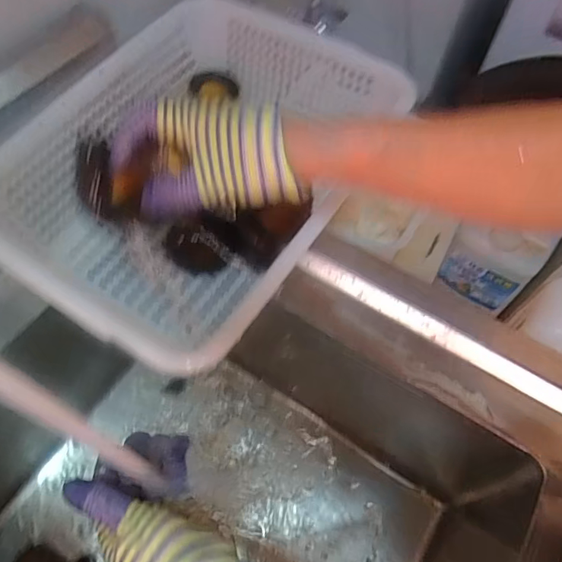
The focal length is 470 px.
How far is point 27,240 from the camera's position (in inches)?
18.45

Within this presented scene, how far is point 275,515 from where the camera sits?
2.054ft

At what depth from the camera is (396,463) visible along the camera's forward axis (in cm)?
66.2

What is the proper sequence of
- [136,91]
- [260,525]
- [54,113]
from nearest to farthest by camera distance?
[54,113] → [136,91] → [260,525]

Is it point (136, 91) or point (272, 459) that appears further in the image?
point (272, 459)

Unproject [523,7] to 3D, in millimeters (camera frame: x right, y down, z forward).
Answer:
(505, -570, 1013)

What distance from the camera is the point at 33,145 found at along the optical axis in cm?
45.5

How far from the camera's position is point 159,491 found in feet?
1.158

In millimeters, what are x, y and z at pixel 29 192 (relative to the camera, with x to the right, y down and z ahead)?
(-253, -89, 464)

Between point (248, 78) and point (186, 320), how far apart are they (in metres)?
0.311

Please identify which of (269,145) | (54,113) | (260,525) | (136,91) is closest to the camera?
(269,145)

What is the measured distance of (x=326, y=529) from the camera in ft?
2.035

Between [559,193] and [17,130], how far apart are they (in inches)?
17.99

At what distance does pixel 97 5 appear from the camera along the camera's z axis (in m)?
0.611

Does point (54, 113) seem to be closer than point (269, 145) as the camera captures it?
No

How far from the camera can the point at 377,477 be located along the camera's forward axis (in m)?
0.652

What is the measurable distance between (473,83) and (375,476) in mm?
930

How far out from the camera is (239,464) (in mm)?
657

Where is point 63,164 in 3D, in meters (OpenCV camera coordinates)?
(-0.228, -0.122, 0.484)

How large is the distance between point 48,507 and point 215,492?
0.725 feet

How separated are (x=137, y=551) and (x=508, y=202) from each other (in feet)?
1.129

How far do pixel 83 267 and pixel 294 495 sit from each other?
1.359ft

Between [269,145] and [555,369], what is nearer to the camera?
[269,145]
